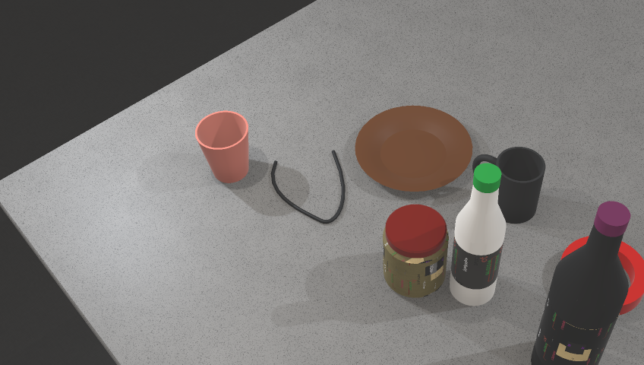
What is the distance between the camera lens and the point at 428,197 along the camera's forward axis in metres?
1.163

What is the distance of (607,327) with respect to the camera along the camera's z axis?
0.845 metres

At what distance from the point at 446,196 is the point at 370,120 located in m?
0.179

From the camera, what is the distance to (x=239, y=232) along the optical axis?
114.5 cm

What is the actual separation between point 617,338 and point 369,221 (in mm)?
363

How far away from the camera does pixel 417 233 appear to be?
993 mm

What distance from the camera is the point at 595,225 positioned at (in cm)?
76.2

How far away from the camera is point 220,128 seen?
1.200 meters

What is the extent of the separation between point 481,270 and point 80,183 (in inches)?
24.81

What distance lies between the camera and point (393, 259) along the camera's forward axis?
1.003 meters

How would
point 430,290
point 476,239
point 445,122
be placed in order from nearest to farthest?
point 476,239, point 430,290, point 445,122

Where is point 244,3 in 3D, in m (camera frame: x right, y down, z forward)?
(-0.258, -0.598, 2.654)

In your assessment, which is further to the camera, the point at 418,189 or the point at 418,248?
the point at 418,189

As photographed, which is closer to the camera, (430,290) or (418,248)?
(418,248)

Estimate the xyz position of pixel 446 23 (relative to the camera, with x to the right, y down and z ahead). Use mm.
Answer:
(223, -283, 1415)

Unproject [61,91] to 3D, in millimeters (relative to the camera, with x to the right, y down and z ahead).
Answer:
(-796, -278, 2432)

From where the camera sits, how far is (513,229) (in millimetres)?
1115

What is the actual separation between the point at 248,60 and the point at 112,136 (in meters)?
0.271

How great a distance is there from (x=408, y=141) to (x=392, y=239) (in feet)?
0.918

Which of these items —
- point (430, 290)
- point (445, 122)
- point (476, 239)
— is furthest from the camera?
point (445, 122)

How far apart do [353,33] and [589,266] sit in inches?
29.26

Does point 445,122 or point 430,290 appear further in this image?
point 445,122

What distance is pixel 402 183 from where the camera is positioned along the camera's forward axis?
116.6 centimetres
